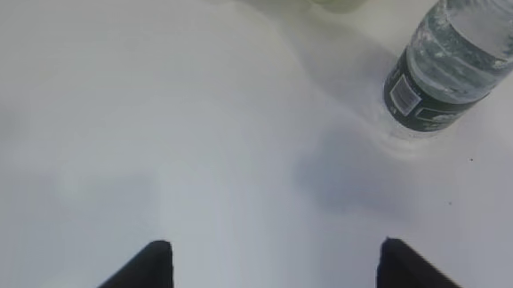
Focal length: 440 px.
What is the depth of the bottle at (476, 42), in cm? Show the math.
Real size: about 5.7 cm
Endpoints: (438, 2), (507, 75)
Size in pixels = sqrt((507 - 438)^2 + (75 - 2)^2) = 100 px
Distance = focal length * real size / size in pixels = 440 * 5.7 / 100 = 25.1 cm
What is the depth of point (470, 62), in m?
0.24
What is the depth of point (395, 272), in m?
0.10
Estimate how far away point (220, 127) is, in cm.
35.1
